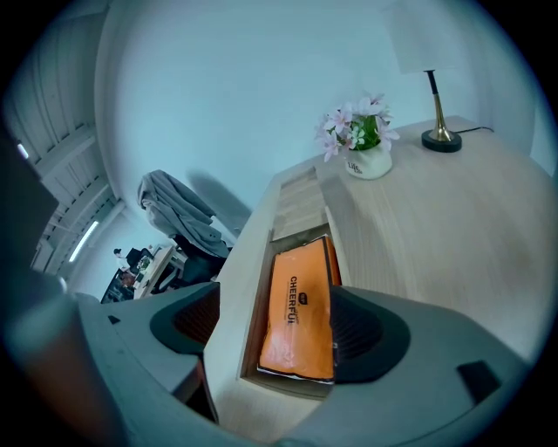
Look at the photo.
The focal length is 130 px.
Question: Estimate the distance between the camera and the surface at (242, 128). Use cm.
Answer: 58

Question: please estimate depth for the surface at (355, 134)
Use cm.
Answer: 20

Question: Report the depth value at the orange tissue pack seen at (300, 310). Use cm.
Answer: 12

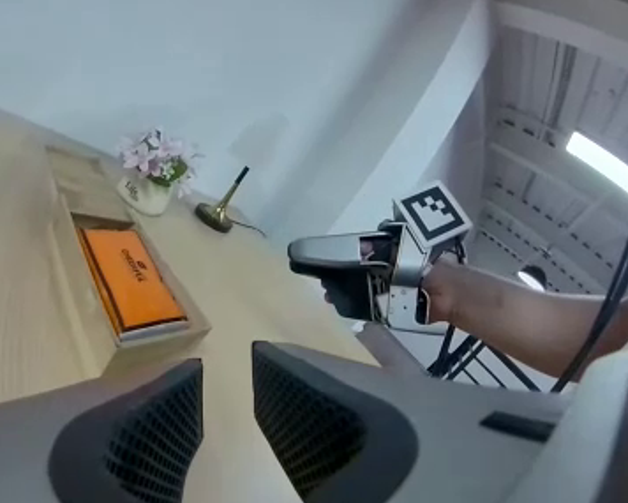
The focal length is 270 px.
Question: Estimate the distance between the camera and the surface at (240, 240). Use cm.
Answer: 81

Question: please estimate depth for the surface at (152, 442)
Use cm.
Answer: 7

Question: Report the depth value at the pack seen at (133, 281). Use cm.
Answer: 22

